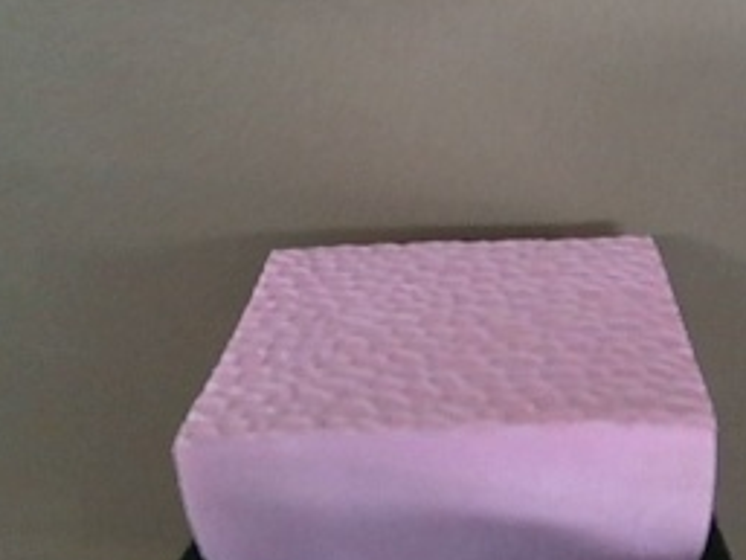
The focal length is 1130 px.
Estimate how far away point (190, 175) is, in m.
0.180
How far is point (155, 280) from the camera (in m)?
0.184
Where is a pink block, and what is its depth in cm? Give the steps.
Pixel: (445, 445)
Edge pixels: (195, 533), (703, 533)
Size in pixels = 703 - 195 = 508 px
Physical size ≈ 5.6 cm
Depth = focal length × physical size / size in pixels = 1130 × 5.6 / 508 = 12.5 cm
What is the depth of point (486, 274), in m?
0.161
